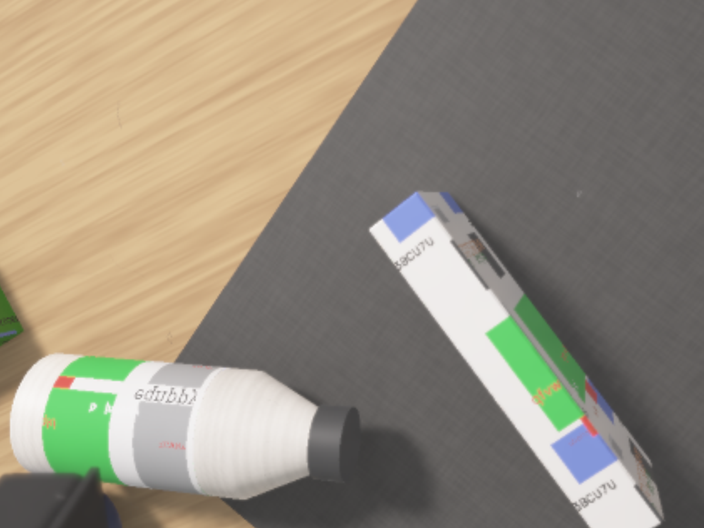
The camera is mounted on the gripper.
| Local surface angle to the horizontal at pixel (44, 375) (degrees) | 55° |
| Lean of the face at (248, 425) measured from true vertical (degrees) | 53° |
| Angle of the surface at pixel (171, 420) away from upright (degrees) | 66° |
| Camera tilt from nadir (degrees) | 17° |
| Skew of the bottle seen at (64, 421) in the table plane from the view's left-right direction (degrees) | 1° |
